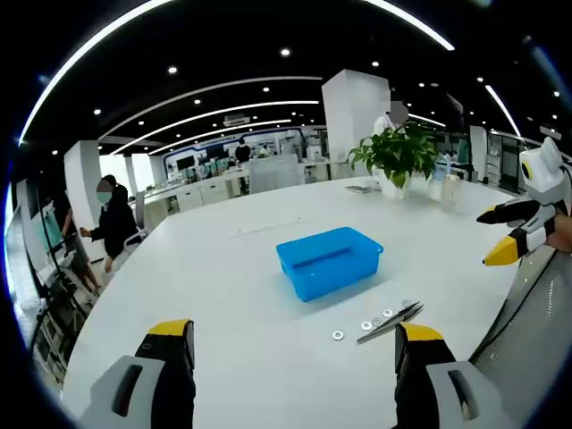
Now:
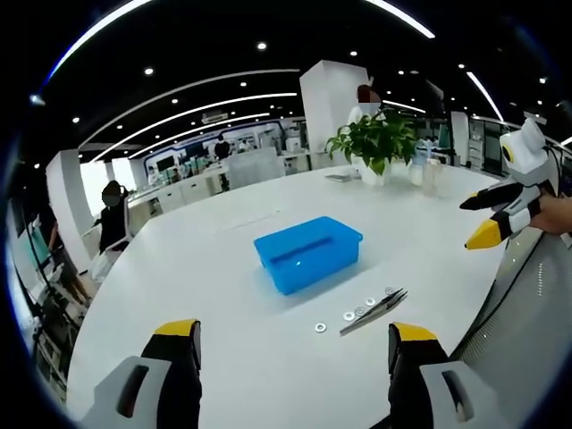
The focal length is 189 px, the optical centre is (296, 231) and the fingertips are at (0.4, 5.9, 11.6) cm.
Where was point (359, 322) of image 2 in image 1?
[376, 332]
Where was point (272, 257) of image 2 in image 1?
[293, 264]
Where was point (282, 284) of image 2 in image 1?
[302, 291]
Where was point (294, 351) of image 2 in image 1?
[310, 358]
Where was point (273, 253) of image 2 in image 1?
[294, 259]
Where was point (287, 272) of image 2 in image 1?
[307, 279]
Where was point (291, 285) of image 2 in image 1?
[311, 292]
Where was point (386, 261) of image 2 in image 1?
[405, 274]
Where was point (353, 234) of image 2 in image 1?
[374, 246]
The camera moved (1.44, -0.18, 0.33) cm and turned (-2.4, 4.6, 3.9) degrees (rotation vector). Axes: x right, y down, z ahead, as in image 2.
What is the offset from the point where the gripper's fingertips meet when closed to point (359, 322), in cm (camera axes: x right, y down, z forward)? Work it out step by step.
In image 1: (376, 332)
Lens distortion: too large to triangulate
Depth by eye: about 22.5 cm
Right of the camera: about 8.6 cm
Down from the camera: about 12.3 cm
Offset = (right, down, depth) - fingertips = (8.6, 12.3, 22.5) - (0.4, 5.9, 11.6) = (8.2, 6.4, 10.9) cm
Between the fingers? no
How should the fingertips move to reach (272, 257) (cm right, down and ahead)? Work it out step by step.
In image 1: (293, 264)
Lens distortion: small
With the camera's turn undone = (293, 264) rotated by (2.4, -4.6, -3.9) degrees = (280, 257)
Parallax in x = 280 - 272 = 8 px, too small to triangulate
Depth by eye: about 37.7 cm
Right of the camera: about -4.9 cm
Down from the camera: about 5.4 cm
Offset = (right, down, depth) - fingertips = (-4.9, 5.4, 37.7) - (0.4, 5.9, 11.6) = (-5.3, -0.5, 26.1) cm
Between the fingers? no
